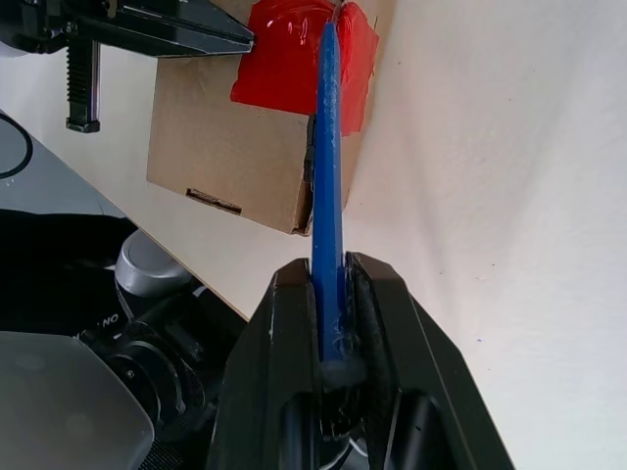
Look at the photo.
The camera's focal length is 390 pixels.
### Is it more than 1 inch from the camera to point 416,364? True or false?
True

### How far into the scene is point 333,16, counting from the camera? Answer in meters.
0.14 meters

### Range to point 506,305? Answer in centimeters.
19 centimeters

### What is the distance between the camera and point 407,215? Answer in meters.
0.20 meters

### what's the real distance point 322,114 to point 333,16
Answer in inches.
2 inches

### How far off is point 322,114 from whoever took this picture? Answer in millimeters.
106 millimeters

